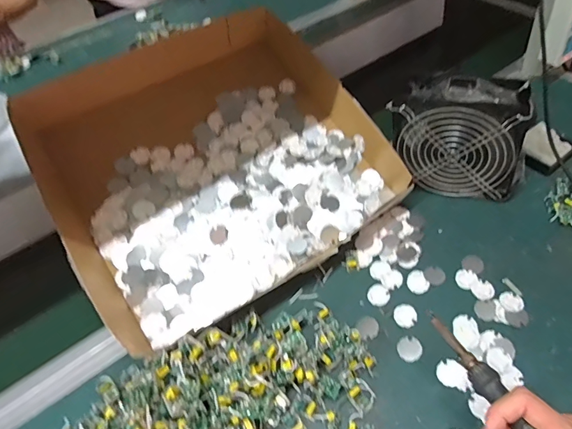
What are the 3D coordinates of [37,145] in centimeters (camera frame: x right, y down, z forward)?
(-30.0, -8.6, 56.4)

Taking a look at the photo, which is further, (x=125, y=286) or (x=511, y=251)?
(x=125, y=286)

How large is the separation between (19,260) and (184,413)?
0.72m

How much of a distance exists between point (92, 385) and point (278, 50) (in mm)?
496

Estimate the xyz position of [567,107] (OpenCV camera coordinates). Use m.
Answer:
(0.439, -0.167, 0.584)

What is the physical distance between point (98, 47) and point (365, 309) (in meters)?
0.92

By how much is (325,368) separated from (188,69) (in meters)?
0.47

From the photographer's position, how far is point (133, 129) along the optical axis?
0.65 m

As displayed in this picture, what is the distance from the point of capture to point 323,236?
0.51 m

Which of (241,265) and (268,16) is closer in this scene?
(241,265)

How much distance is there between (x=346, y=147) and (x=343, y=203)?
88mm

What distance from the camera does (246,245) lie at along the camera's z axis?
0.51 meters

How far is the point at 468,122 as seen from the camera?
0.44 metres

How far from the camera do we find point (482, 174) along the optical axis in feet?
1.58

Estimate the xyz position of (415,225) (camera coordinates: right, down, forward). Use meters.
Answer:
(0.167, 0.014, 0.510)

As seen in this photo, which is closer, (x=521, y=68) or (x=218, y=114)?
(x=218, y=114)

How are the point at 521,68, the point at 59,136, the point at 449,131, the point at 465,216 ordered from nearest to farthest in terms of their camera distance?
the point at 449,131 → the point at 465,216 → the point at 59,136 → the point at 521,68

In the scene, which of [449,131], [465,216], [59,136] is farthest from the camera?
[59,136]

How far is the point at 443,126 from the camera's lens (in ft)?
1.50

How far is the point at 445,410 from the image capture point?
1.218 feet

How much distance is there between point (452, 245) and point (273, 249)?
217mm

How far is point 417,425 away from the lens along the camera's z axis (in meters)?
0.37

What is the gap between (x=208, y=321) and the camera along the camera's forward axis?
0.49 metres
